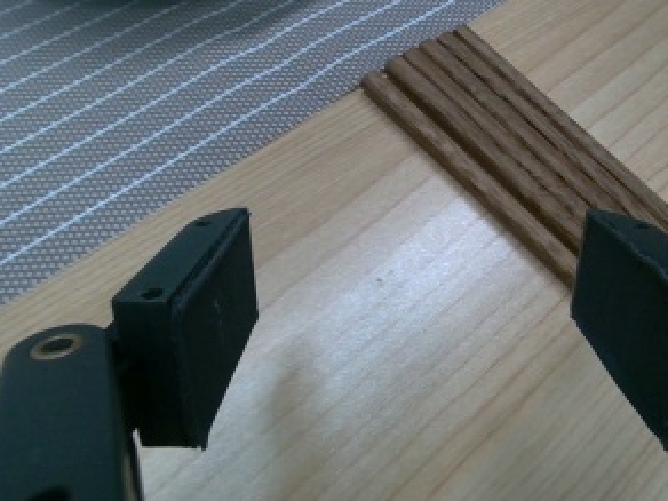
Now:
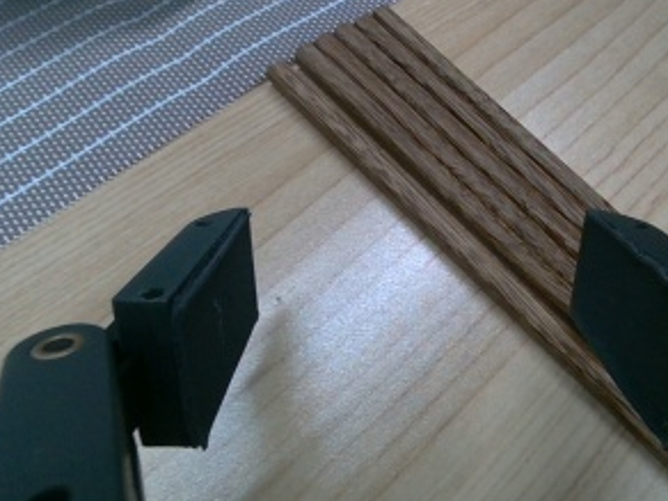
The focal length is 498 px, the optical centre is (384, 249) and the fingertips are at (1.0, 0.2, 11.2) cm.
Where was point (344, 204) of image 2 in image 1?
[433, 200]
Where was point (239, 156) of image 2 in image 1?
[337, 154]
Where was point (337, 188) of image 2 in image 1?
[426, 185]
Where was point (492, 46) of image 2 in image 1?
[560, 64]
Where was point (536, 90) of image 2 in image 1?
[600, 105]
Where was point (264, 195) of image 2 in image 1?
[360, 189]
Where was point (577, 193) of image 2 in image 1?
[642, 197]
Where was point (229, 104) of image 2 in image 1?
[326, 107]
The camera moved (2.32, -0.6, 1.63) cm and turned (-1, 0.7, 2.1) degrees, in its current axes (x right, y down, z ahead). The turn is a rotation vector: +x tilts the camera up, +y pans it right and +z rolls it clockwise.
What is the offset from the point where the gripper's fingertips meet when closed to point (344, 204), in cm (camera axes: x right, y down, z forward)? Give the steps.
Same point in image 1: (433, 200)
Lens distortion: small
With the camera's turn undone = (433, 200) rotated by (1, -0.7, -2.1) degrees = (425, 190)
Disparity in x = 425 - 344 = 81 px
Pixels from centre = 425 - 384 = 41 px
Depth = (focal length * move right - pixels from centre * move ahead) / disparity = (498 * 2.32 - 41 * 1.63) / 81 = (1155.36 - 66.83) / 81 = 1088.53 / 81 = 13.4 cm
Right of the camera = (x - centre x) * depth / focal length = (344 - 384) * 13.4 / 498 = -1.1 cm
Down from the camera = (y - centre y) * depth / focal length = (204 - 249) * 13.4 / 498 = -1.2 cm
Offset = (right, down, depth) - fingertips = (-1.1, -1.2, 13.4) - (1.0, 0.2, 11.2) = (-2.1, -1.4, 2.2) cm
Is that point where the fingertips would close? no
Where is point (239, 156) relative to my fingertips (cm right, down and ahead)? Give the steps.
Same point in image 1: (337, 154)
Lens distortion: small
With the camera's turn undone = (337, 154) rotated by (1, -0.7, -2.1) degrees = (327, 147)
Disparity in x = 327 - 239 = 88 px
Pixels from centre = 327 - 384 = -57 px
Depth = (focal length * move right - pixels from centre * move ahead) / disparity = (498 * 2.32 - (-57) * 1.63) / 88 = (1155.36 - (-92.91)) / 88 = 1248.27 / 88 = 14.2 cm
Right of the camera = (x - centre x) * depth / focal length = (239 - 384) * 14.2 / 498 = -4.1 cm
Down from the camera = (y - centre y) * depth / focal length = (156 - 249) * 14.2 / 498 = -2.7 cm
Offset = (right, down, depth) - fingertips = (-4.1, -2.7, 14.2) - (1.0, 0.2, 11.2) = (-5.1, -2.9, 3.0) cm
Is that point where the fingertips would close? no
